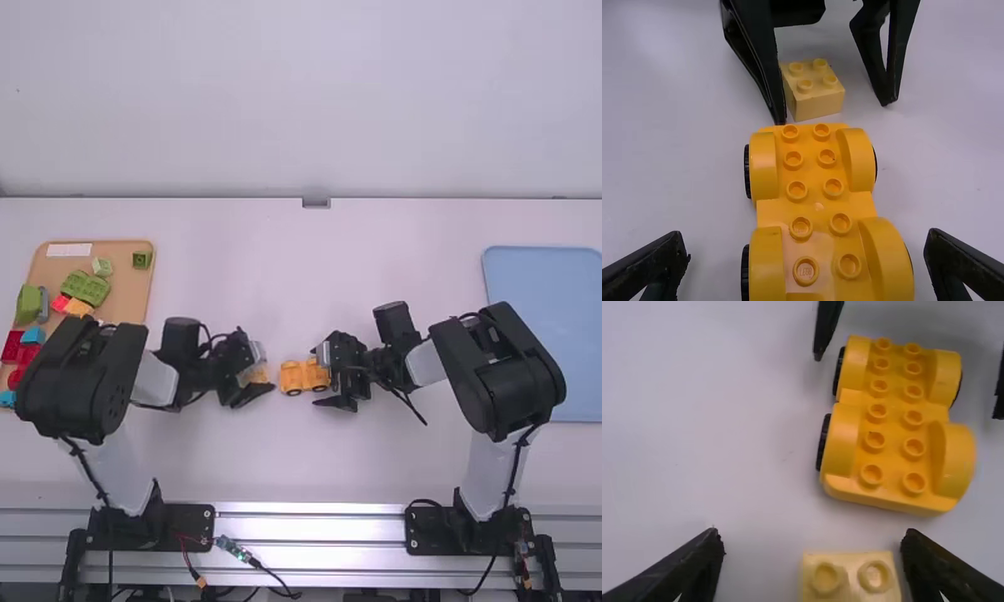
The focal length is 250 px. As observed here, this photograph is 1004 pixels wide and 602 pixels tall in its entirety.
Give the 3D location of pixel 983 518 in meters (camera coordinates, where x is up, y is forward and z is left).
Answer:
(-0.029, 0.110, -0.079)

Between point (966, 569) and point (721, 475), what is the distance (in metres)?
0.10

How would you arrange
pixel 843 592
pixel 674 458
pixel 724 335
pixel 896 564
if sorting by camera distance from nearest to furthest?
1. pixel 843 592
2. pixel 896 564
3. pixel 674 458
4. pixel 724 335

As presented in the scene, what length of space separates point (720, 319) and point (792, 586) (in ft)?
0.61

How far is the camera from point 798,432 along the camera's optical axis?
0.13 m

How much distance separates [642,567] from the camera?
0.10m

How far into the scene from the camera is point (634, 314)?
182 mm

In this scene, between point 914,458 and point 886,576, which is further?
point 914,458

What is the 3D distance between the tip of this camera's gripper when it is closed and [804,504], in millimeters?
20

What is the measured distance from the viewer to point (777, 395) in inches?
5.70

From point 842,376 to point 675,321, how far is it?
14.3 cm

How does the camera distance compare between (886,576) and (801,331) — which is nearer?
(886,576)

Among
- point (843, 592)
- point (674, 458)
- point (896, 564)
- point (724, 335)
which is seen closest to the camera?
point (843, 592)

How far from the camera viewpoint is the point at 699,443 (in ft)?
0.41

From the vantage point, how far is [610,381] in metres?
0.15

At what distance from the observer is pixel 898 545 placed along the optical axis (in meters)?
0.10

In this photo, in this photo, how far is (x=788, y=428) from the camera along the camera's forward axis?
0.435 ft

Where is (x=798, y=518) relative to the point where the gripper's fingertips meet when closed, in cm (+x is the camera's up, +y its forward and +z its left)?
(0.6, 1.3, 0.5)

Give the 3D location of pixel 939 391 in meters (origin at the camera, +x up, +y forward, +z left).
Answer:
(0.030, 0.116, -0.062)

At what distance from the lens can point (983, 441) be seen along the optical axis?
0.13 metres

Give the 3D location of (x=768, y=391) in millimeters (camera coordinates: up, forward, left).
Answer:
(37, 146, 24)

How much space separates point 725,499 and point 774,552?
0.03 meters

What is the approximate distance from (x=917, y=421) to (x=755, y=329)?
0.13 meters

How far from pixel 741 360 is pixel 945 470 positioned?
135 mm

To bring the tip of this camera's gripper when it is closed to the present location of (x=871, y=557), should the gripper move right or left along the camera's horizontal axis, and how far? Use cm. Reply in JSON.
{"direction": "right", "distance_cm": 2.0}

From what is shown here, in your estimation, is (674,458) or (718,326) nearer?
(674,458)

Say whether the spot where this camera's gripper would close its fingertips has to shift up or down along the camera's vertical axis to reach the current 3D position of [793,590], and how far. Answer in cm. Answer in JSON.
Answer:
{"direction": "down", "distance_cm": 1.8}
